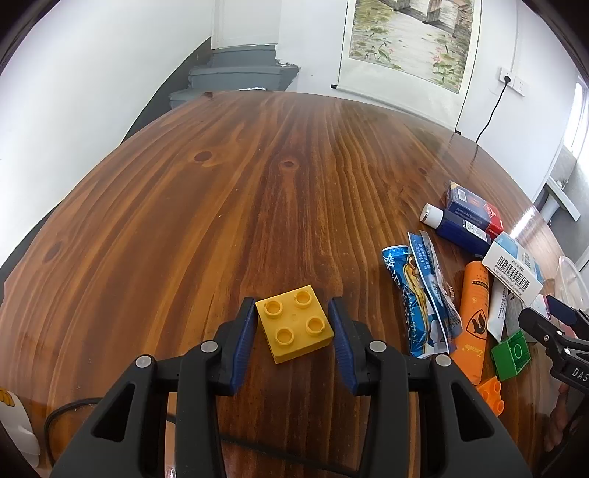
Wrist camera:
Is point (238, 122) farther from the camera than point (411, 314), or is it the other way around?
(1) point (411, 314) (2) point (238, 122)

(2) point (238, 122)

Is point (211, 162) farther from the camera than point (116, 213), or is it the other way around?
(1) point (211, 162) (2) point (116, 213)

(1) point (211, 162)

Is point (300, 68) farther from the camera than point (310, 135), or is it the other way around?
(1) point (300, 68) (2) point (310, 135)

(1) point (300, 68)

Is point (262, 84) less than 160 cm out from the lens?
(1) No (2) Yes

(2) Yes

